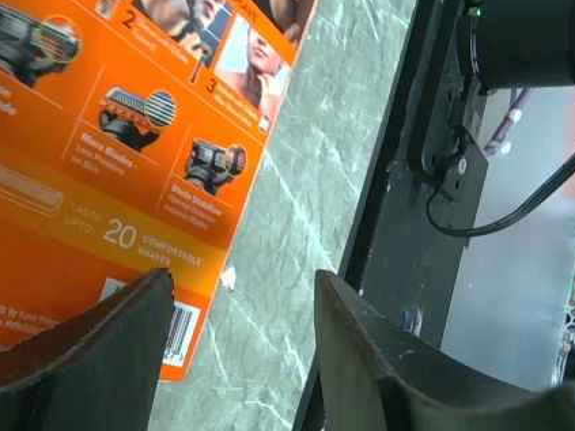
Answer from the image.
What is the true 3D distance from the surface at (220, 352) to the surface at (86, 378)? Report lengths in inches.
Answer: 5.0 in
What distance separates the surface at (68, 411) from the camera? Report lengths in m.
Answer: 0.075 m
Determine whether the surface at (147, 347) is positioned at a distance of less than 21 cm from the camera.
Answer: Yes
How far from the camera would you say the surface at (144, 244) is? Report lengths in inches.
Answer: 5.6 in
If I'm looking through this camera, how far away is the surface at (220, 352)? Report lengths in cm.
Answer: 20.6 cm
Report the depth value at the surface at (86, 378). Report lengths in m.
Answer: 0.082 m
